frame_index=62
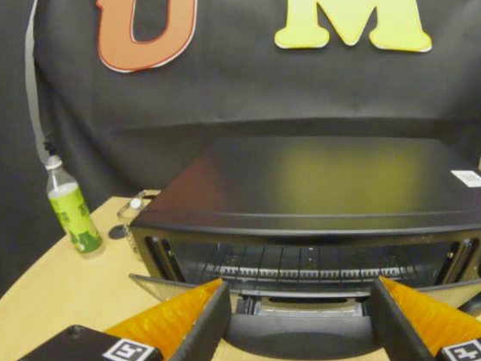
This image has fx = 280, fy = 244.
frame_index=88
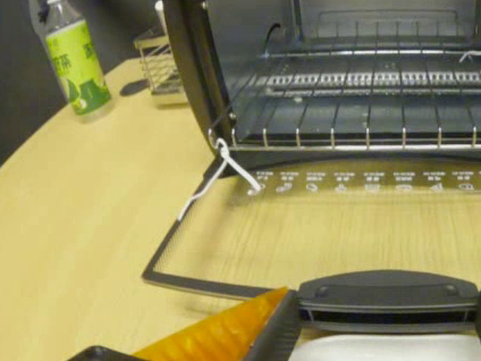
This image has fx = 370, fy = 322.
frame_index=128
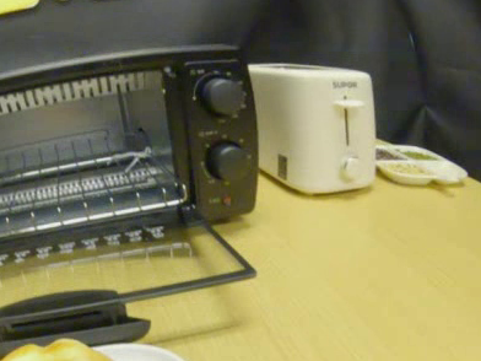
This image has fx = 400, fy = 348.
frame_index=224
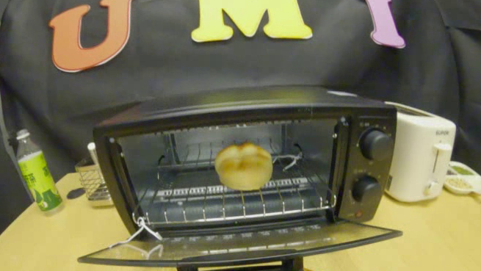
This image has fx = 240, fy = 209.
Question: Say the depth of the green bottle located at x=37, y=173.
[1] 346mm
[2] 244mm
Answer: 1

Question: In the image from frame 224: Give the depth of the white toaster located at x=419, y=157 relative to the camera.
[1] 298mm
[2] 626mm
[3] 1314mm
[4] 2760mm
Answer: 1

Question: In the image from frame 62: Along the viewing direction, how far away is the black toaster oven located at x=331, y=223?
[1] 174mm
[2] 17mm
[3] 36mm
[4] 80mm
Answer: 1

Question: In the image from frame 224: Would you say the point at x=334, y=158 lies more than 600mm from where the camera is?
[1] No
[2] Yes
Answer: 1

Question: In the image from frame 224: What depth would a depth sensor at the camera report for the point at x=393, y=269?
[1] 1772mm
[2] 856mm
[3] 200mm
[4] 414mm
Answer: 3

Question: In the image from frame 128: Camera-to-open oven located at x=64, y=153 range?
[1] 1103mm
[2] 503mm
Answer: 2

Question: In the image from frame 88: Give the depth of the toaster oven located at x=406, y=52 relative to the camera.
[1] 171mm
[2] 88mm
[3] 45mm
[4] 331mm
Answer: 4

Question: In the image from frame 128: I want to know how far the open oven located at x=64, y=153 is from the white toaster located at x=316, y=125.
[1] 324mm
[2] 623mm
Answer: 1

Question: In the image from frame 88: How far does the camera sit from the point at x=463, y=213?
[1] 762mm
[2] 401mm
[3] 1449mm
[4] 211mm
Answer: 4

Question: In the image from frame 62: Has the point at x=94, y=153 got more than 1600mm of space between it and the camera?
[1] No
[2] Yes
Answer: 1

